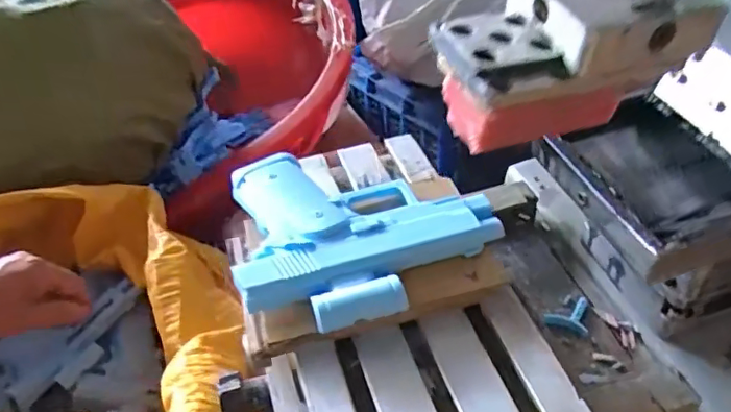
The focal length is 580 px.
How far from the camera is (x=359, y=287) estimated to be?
0.927 feet

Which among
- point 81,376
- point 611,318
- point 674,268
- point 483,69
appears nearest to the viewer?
point 483,69

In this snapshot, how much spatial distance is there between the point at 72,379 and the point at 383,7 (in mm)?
867

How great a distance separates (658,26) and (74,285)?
46.8cm

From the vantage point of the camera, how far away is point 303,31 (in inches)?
48.82

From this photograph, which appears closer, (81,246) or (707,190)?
(707,190)

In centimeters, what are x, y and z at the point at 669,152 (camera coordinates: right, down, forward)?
(18.1, -3.1, 35.3)

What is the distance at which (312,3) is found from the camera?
1.099m

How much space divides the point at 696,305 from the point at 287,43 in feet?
3.565

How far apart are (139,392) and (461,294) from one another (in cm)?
37.1

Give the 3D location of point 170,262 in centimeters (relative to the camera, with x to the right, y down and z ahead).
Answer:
(-17.3, 5.0, 50.7)

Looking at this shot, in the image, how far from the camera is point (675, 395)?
1.036 feet

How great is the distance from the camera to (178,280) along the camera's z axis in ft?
1.628

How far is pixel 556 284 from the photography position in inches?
15.35

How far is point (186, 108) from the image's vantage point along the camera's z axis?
2.727 ft

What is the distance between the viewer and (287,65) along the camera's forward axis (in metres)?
1.329

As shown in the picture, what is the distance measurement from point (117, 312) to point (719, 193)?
50.8cm

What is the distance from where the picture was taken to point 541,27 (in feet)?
0.812

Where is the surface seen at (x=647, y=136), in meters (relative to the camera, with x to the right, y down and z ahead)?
(0.173, -0.042, 0.366)

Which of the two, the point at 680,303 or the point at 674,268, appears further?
the point at 680,303

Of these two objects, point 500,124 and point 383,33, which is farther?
point 383,33

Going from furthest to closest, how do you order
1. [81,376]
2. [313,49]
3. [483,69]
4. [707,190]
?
[313,49]
[81,376]
[707,190]
[483,69]

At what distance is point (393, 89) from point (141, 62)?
0.668m
